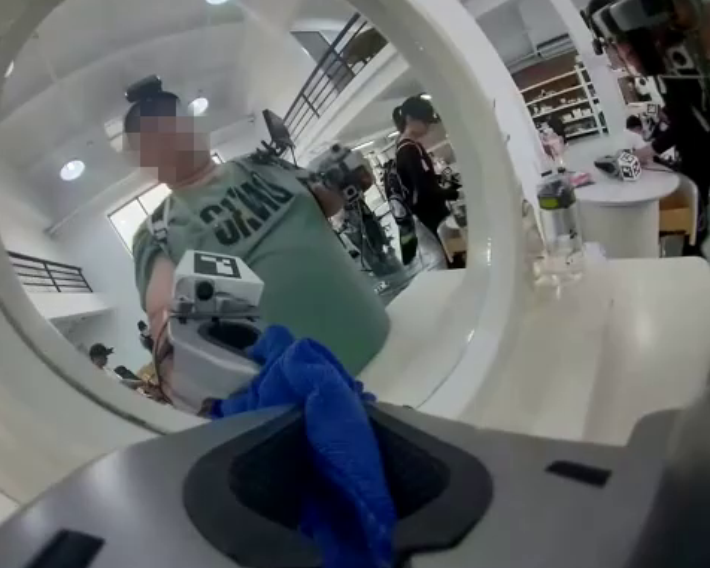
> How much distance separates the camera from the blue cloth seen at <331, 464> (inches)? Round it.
3 in
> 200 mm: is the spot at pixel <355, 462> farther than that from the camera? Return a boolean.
false
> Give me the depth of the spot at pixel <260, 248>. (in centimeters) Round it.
46 cm
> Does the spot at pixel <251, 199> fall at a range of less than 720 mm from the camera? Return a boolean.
true
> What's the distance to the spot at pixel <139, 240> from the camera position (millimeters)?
383 mm
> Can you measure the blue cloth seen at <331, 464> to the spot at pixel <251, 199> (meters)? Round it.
0.55 m
